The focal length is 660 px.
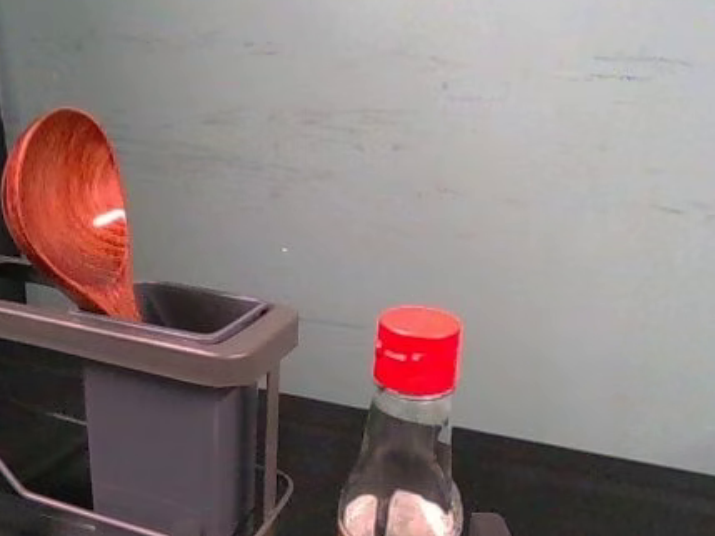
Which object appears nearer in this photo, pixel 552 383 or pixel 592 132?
pixel 592 132

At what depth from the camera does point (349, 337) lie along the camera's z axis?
2.775 feet

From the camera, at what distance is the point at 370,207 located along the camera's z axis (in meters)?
0.795

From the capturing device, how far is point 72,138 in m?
0.239

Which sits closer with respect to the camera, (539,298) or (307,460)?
(307,460)

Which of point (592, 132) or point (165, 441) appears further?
point (592, 132)

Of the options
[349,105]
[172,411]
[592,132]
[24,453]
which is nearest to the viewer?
[172,411]

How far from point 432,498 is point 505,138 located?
57.8 cm

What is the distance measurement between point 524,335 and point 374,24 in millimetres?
395

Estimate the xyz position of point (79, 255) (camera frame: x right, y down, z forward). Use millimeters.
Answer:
(-104, -5, 237)

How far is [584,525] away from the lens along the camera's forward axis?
0.407m

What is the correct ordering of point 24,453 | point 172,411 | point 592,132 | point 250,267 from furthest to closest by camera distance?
point 250,267 → point 592,132 → point 24,453 → point 172,411

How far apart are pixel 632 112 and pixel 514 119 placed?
115mm

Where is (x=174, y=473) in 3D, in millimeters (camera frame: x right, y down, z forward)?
(-69, 77, 238)

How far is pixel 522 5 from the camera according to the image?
70.4cm

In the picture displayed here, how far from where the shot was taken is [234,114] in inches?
31.70

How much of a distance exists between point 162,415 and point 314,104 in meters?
0.601

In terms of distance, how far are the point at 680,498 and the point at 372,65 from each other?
1.734 ft

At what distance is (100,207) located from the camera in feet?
0.830

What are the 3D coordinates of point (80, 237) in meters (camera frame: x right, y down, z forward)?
(-0.105, -0.012, 0.242)

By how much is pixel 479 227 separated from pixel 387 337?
1.891ft

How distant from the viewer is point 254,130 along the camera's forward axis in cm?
80.5

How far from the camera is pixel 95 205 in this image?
0.252 meters
